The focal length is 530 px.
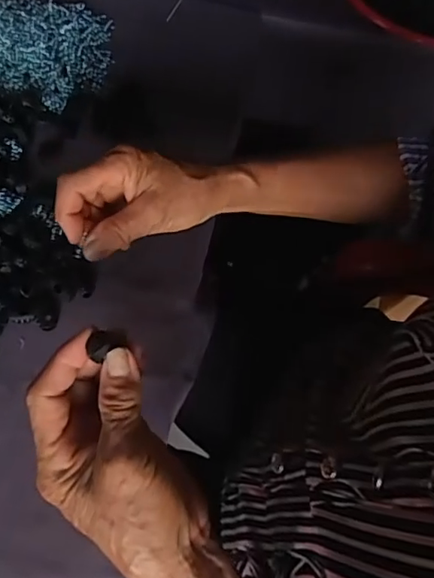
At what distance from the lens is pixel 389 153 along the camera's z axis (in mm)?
410

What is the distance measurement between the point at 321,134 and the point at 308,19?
0.176 meters

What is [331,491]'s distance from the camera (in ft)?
1.001

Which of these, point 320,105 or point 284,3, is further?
point 320,105

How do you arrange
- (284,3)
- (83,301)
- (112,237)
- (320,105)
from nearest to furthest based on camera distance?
(112,237)
(83,301)
(284,3)
(320,105)

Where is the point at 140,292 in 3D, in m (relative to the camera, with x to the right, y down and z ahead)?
(-0.066, -0.001, 0.435)

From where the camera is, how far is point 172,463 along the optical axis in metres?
0.302

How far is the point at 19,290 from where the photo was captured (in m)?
0.401

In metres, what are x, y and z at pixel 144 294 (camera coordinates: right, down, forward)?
(-0.062, 0.000, 0.436)

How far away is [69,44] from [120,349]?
15.04 inches

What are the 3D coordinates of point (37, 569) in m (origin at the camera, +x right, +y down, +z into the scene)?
(-0.115, 0.168, 0.357)

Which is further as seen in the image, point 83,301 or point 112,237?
point 83,301

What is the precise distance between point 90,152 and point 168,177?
0.551ft

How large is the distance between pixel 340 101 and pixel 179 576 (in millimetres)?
591

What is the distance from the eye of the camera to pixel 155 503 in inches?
10.44

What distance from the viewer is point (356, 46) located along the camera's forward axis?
612 millimetres

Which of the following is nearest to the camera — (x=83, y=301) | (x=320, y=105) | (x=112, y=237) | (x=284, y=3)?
(x=112, y=237)

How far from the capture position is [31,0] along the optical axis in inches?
20.33

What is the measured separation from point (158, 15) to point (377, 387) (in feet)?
1.561

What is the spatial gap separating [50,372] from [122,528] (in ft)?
0.255

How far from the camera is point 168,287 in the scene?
1.458ft

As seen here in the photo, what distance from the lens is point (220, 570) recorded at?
29.3 centimetres

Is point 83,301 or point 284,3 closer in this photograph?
point 83,301
